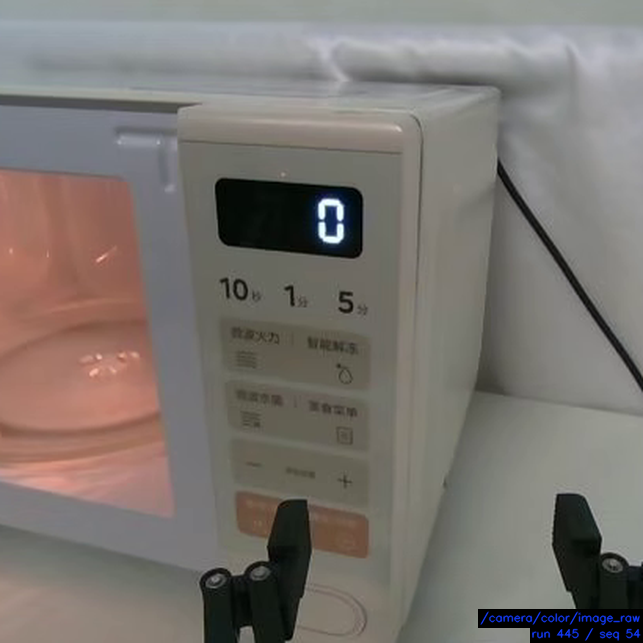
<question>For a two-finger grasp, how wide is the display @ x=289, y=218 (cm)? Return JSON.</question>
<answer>{"value_cm": 2.3}</answer>
